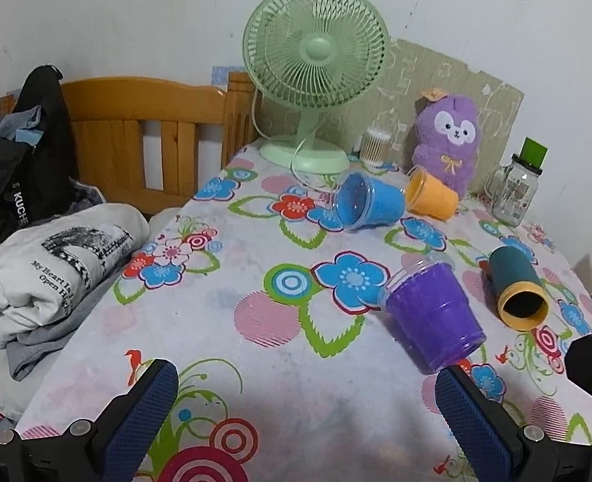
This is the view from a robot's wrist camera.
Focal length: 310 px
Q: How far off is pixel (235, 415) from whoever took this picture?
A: 176 millimetres
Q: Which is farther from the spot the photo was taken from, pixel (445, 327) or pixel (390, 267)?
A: pixel (390, 267)
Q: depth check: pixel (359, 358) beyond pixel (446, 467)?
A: yes
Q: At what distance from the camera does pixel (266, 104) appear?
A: 642 millimetres
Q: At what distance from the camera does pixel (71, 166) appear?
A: 702 millimetres
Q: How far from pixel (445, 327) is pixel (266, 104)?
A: 596 millimetres
